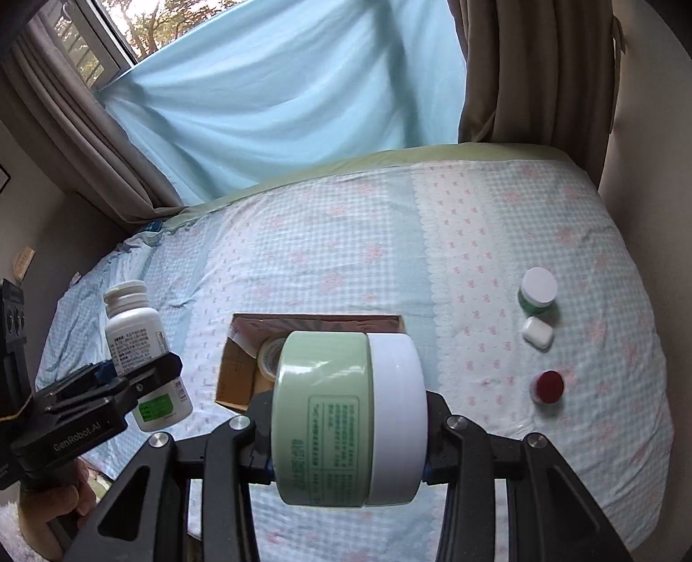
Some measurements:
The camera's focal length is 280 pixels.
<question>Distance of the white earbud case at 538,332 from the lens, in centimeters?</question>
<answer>Somewhere near 36.1 centimeters.</answer>
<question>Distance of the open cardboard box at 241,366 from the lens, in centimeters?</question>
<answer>Somewhere near 46.8 centimeters.</answer>
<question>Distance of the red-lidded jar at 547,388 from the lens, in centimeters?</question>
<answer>Somewhere near 30.1 centimeters.</answer>
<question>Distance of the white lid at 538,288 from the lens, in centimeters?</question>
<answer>Somewhere near 36.3 centimeters.</answer>
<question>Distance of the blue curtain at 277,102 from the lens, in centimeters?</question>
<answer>Somewhere near 76.0 centimeters.</answer>
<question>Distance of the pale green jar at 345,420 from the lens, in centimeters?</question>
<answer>Somewhere near 6.7 centimeters.</answer>
